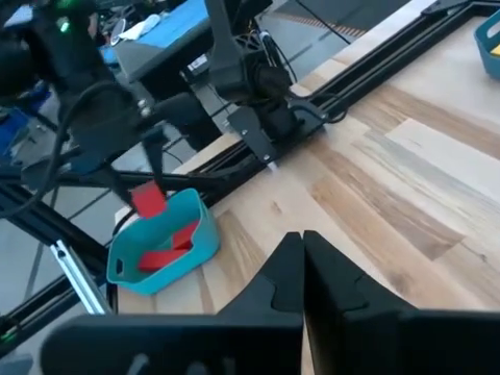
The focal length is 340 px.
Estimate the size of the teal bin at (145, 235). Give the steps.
Real span ≈ 16.5 cm
Opposite edges: (109, 281), (210, 214)
Span in pixels = √((210 - 109)² + (281 - 214)²) = 121 px
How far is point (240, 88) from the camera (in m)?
0.452
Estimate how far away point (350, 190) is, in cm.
42.6
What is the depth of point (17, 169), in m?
0.422
